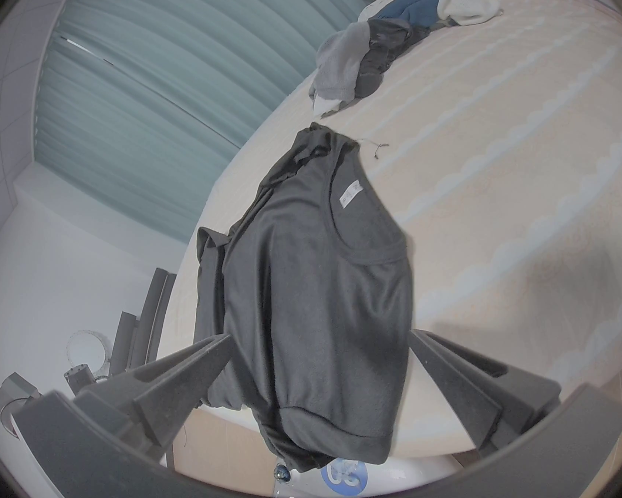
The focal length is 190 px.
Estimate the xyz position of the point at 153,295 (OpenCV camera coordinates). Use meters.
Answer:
(-1.828, 0.560, 1.830)

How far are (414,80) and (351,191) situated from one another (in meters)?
0.223

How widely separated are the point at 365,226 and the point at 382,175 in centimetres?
6.2

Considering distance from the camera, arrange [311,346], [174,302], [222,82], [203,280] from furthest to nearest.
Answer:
[222,82] → [174,302] → [203,280] → [311,346]

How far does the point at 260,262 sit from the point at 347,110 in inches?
12.38

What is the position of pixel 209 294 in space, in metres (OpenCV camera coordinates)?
(-0.221, 0.101, 0.387)

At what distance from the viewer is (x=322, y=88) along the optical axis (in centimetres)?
29.0

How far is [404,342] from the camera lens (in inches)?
4.31

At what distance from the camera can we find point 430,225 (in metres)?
0.128

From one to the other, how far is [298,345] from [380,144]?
0.791ft

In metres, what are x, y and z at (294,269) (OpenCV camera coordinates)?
(-0.019, 0.024, 0.221)

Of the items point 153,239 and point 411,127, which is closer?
point 411,127

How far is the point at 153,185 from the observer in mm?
1604

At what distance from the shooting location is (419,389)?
9.1 cm

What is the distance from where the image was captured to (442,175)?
5.32 inches

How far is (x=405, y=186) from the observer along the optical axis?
0.522ft

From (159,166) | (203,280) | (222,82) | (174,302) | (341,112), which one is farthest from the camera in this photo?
(159,166)

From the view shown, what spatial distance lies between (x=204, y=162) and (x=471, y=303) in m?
1.973

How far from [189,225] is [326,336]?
2.519 metres

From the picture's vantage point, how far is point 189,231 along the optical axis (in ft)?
7.262

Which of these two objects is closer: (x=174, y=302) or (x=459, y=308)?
(x=459, y=308)

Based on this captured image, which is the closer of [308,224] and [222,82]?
[308,224]

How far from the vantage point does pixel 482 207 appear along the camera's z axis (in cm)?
10.2
